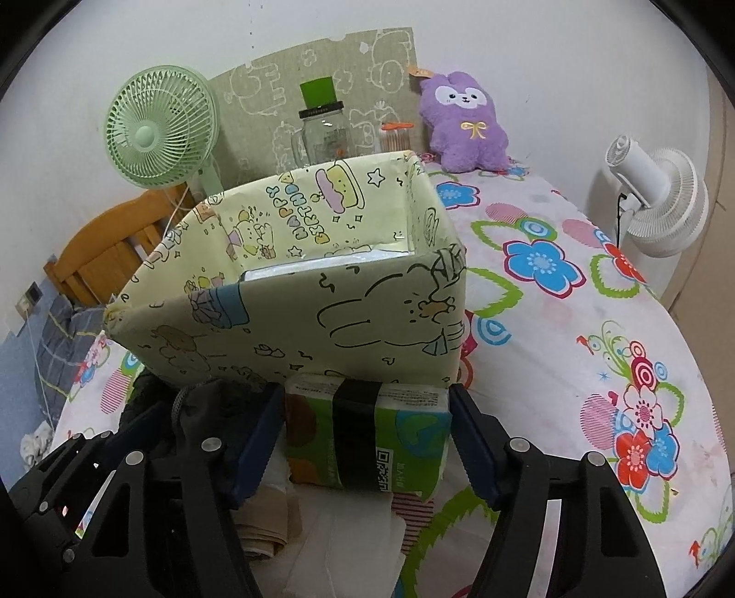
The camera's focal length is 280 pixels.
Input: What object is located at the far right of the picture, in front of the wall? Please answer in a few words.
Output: A white electric fan
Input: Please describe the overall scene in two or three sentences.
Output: A dark mechanical gripper holds a green package with a black band above a table covered with a colourful floral cloth. Behind the package stands an open, pale yellow box decorated with cartoon drawings, with a glass jar and a purple plush toy farther back. A green fan, a white fan and a wooden piece of furniture are also visible in the room.
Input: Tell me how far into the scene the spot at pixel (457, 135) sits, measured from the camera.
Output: 14.2in, roughly.
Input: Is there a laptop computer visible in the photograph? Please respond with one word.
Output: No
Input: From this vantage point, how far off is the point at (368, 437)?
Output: Around 4.0in.
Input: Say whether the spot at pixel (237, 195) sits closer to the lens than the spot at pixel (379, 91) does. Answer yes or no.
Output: Yes.
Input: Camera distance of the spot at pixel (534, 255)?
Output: Maybe 9.0in.
